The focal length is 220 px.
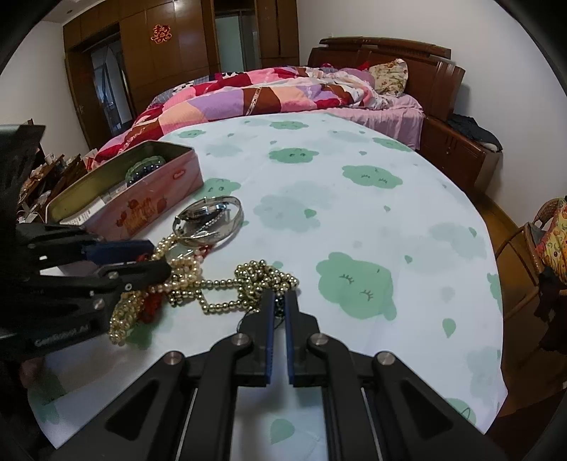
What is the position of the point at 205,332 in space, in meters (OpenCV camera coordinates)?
(-0.046, 0.058, 0.126)

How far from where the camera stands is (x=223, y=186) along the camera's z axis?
239mm

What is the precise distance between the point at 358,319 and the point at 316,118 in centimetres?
37.9

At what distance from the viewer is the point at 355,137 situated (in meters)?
0.305

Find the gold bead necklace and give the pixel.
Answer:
(262, 277)

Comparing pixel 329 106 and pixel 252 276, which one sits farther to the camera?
pixel 329 106

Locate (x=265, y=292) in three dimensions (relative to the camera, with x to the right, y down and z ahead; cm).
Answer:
(-0.6, 2.7, 11.8)

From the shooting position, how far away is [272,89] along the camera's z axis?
918 millimetres

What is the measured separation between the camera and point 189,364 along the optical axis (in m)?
0.068

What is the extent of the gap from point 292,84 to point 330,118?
36.19 inches

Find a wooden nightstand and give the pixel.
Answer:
[457,149]

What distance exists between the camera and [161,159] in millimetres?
276

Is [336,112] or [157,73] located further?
[157,73]

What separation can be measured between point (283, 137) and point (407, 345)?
324mm

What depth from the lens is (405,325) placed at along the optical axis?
4.44 inches

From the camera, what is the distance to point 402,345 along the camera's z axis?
10.4cm

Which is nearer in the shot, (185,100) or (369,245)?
(369,245)

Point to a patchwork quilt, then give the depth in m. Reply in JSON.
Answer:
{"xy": [248, 96], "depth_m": 0.855}

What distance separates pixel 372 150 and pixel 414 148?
4.452ft

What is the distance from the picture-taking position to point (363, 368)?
0.065m
